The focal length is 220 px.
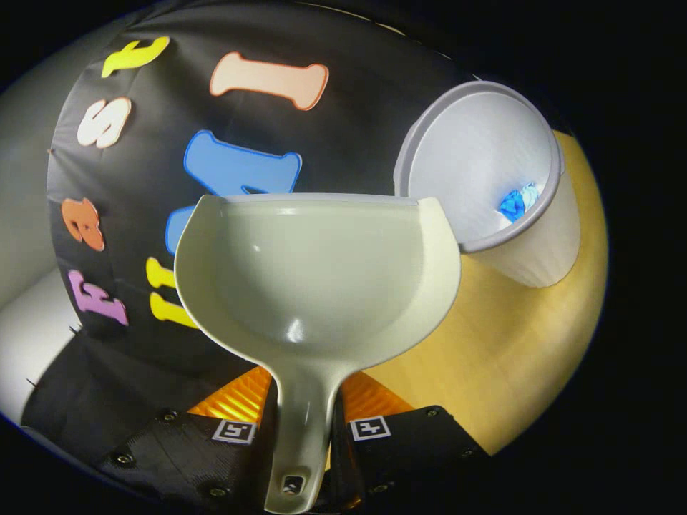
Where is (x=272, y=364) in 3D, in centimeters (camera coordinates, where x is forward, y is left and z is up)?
(11.3, 4.2, -7.5)

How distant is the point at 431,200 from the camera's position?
0.566 feet

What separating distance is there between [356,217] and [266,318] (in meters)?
0.118

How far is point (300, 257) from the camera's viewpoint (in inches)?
6.72

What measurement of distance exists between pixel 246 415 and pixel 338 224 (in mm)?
165

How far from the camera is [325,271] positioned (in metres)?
0.169

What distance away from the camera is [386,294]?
165 mm

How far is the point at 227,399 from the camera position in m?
0.074

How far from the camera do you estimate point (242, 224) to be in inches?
6.89

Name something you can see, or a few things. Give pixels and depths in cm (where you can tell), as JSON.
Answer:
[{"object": "garbage bin", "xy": [486, 179]}, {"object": "dustpan", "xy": [315, 279], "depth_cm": 16.7}]

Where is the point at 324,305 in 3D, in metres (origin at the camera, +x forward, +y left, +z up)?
(0.162, 0.014, -0.041)

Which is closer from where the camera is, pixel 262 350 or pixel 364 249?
pixel 262 350

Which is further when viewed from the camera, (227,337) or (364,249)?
(364,249)

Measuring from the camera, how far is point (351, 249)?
174 mm

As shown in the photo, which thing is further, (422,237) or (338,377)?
(422,237)

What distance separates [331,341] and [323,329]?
0.013 m

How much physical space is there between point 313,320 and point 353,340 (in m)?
0.036

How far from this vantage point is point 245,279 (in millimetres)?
163
